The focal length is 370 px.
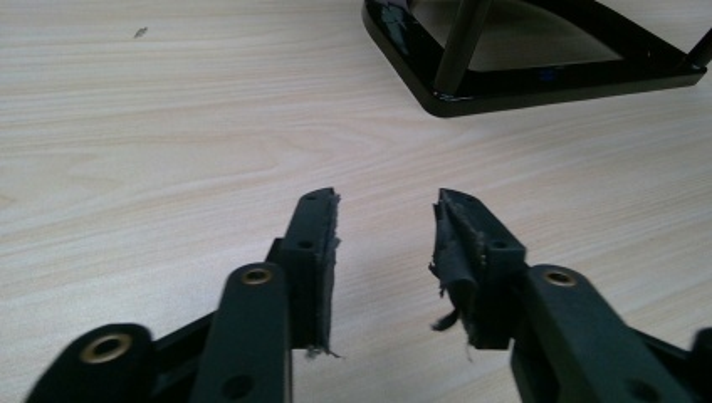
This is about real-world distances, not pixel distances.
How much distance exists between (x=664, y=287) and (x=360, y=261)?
0.149 metres

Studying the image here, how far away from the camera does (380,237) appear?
0.564 ft

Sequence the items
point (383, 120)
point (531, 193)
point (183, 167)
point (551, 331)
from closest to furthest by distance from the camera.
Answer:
point (551, 331)
point (183, 167)
point (531, 193)
point (383, 120)

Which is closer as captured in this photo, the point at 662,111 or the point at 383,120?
the point at 383,120

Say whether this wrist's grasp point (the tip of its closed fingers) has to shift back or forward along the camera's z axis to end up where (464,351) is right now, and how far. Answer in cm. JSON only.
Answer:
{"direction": "forward", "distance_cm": 3.0}

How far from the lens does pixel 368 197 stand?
0.612 ft

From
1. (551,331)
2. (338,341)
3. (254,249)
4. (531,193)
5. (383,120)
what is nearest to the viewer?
(551,331)

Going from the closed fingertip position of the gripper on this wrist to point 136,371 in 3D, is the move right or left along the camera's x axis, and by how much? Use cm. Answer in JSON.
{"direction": "left", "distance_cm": 4.1}

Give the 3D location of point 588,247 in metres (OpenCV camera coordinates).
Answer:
(0.119, 0.023, 0.185)

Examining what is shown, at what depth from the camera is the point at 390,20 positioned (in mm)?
284

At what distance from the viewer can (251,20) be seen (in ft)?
0.937

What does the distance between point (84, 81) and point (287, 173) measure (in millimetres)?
141

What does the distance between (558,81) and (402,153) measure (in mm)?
148

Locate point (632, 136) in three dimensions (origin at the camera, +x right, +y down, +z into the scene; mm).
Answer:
(194, -46, 255)

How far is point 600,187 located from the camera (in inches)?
8.50

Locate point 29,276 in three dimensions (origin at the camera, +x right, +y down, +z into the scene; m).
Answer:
(-0.126, 0.029, 0.139)

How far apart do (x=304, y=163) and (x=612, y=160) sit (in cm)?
19.7

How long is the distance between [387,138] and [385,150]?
1.1 cm

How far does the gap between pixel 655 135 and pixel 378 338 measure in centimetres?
25.8

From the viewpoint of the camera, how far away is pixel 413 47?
261 mm

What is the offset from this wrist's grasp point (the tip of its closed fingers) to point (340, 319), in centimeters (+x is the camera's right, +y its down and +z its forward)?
(-1.6, 3.9, 3.1)

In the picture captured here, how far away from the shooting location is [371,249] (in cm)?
16.7

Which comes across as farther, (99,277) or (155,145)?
(155,145)

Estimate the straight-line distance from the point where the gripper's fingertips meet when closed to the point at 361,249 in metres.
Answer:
0.055

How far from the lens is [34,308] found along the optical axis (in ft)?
0.435

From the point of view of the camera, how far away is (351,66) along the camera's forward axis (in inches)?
10.35
